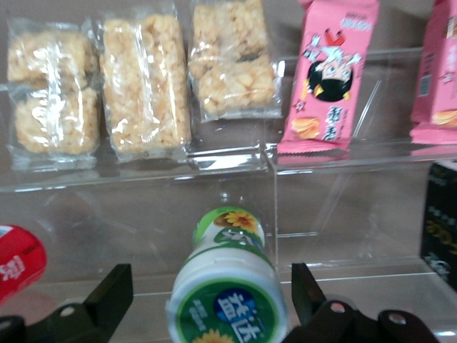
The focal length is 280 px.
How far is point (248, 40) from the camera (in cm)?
22.2
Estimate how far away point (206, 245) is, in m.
0.143
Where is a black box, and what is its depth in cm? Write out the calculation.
Position in the image: (443, 214)
Opposite edges: (438, 161), (438, 275)
Apparent span = 275 - 161 = 114 px
True span ≈ 7.3 cm
Depth = focal length · true span / apparent span = 280 · 7.3 / 114 = 17.9 cm
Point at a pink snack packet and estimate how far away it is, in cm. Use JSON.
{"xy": [325, 72], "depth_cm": 19.8}
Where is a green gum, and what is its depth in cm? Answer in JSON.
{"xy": [226, 286], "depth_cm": 11.7}
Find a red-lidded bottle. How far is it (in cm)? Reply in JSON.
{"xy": [16, 263], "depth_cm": 17.8}
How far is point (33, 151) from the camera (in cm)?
22.2
